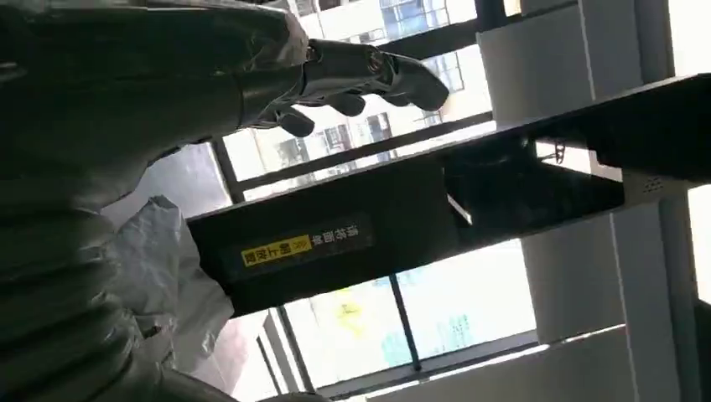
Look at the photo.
The image puts pixel column 464, row 235 at a depth of 18.2in.
A straight line from pixel column 225, row 254 to pixel column 558, row 28 would be 91.1in long.
The depth of pixel column 647, row 281 exceeds that of pixel column 592, row 129 by 64.5in.
The distance from the camera to pixel column 225, row 254 is 18.6in.
In this photo, of pixel column 596, row 115 and pixel column 558, row 28, the one closer to the camera is pixel column 596, row 115.
Measured from the camera, pixel column 653, row 239 is 79.9in away.
The real-world distance between pixel column 596, row 115 and pixel column 653, row 239 is approximately 84.2in.
